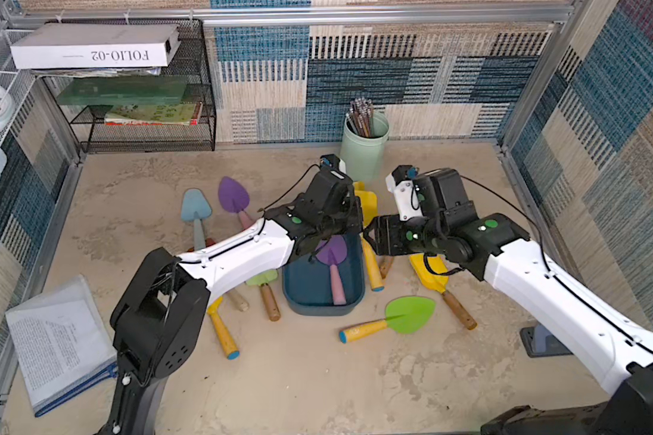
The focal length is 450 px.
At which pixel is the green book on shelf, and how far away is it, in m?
(81, 91), 1.003 m
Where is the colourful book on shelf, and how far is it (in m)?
(180, 114), 1.026 m
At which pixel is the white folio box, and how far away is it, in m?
(141, 44), 0.799 m
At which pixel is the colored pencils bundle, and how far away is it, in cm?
(360, 114), 105.2 cm
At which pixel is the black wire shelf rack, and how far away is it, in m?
(171, 111), 1.033 m
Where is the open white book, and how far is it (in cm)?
(76, 356), 87.5 cm
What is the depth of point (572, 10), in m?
0.947
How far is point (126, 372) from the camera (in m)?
0.555
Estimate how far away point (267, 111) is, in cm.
119.0
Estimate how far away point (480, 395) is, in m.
0.831
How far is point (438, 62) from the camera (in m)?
1.089
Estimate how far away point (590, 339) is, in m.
0.457
